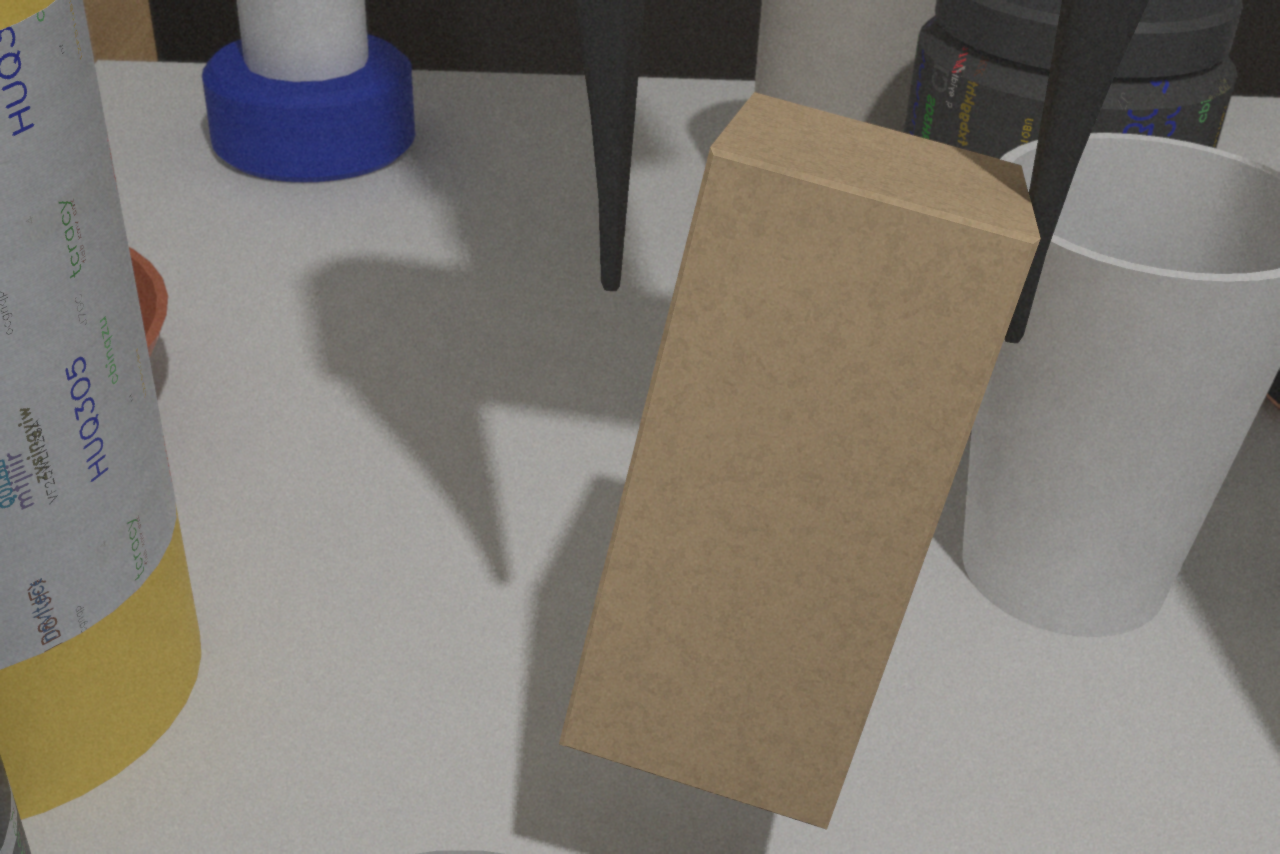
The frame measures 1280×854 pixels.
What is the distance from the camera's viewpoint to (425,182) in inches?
21.23

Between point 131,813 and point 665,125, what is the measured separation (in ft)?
1.265

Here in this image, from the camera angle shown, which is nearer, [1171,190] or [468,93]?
[1171,190]

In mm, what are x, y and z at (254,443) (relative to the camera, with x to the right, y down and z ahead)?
(-107, 5, 395)

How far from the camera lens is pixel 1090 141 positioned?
0.332 metres

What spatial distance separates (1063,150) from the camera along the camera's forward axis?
20.6 cm

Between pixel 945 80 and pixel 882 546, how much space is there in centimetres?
19.6

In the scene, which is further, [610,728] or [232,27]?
[232,27]

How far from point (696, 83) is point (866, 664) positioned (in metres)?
0.456

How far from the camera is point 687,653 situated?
22.6cm

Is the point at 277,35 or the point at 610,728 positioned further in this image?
the point at 277,35

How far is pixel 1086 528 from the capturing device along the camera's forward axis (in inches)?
12.60

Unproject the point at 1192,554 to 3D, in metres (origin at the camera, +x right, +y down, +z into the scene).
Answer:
(0.144, 0.033, 0.370)

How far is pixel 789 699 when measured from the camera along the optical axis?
226mm

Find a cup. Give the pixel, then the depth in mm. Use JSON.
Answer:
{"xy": [1125, 383], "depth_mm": 293}

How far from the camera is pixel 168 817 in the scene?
287 mm

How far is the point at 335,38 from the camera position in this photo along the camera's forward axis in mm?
523

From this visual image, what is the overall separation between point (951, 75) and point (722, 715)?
20.6 cm
